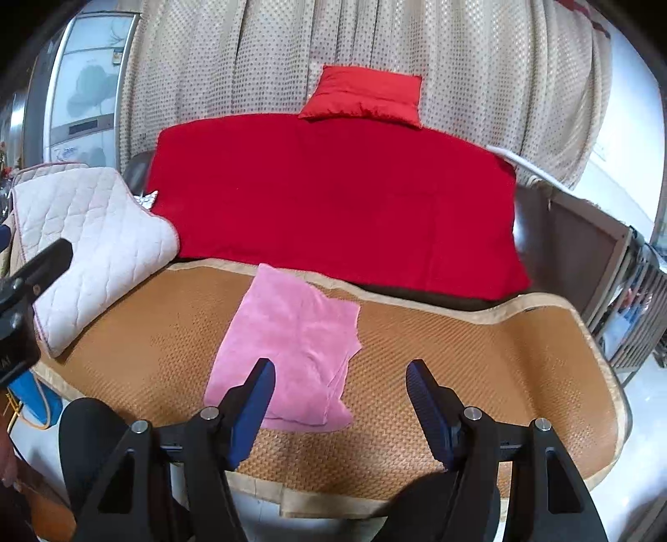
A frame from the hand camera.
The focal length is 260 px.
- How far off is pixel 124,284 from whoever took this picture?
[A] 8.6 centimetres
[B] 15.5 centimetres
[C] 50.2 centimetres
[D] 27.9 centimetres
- [C] 50.2 centimetres
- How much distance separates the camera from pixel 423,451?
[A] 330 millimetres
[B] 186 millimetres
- [A] 330 millimetres
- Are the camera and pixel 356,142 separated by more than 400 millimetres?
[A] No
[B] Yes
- [B] Yes
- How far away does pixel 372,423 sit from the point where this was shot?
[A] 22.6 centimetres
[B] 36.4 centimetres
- [B] 36.4 centimetres
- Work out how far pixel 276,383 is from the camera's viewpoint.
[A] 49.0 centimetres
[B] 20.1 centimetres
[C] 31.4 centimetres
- [C] 31.4 centimetres
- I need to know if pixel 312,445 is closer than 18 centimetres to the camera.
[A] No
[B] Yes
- [A] No
